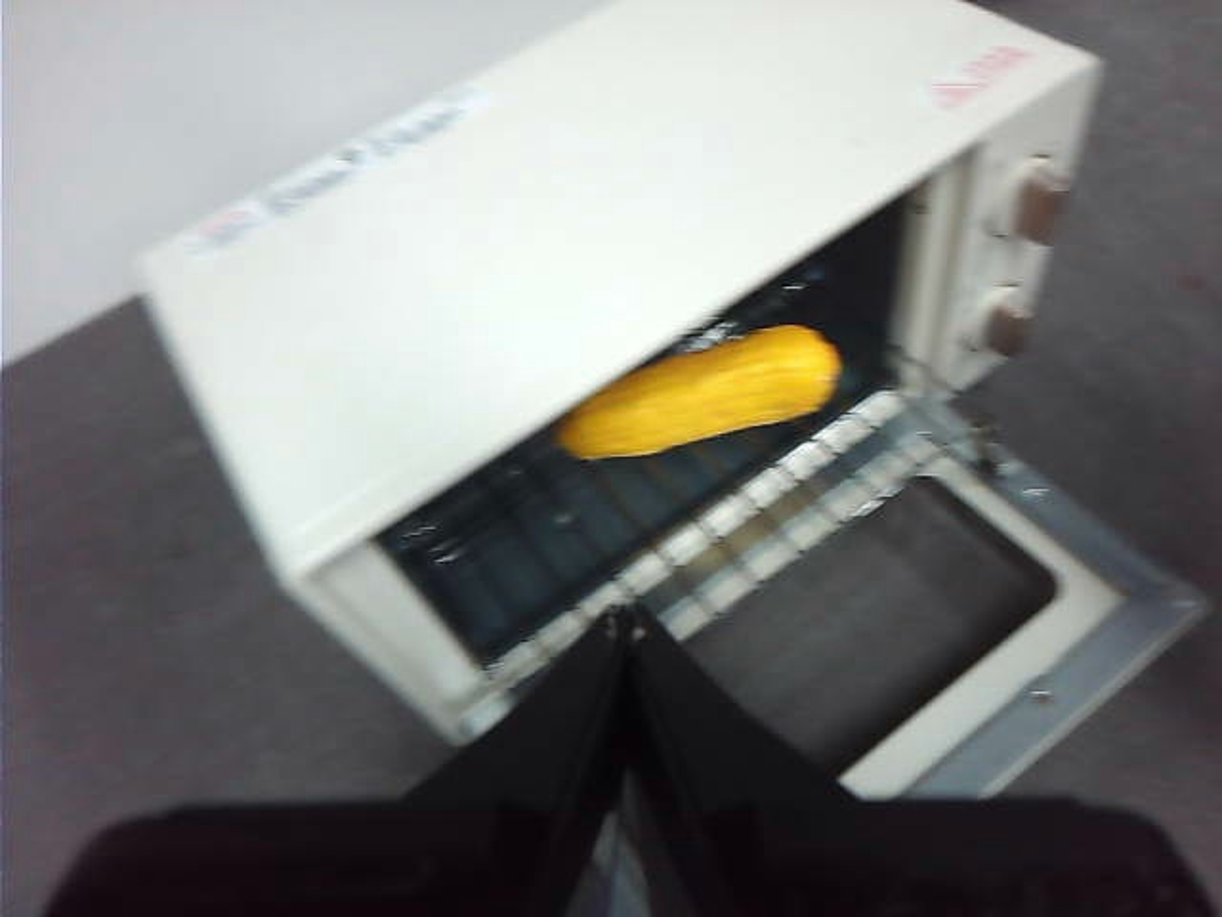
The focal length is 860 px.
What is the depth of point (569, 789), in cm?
8.0
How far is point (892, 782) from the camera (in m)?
0.356
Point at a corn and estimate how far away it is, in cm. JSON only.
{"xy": [701, 388], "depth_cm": 38.2}
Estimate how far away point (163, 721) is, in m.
0.484
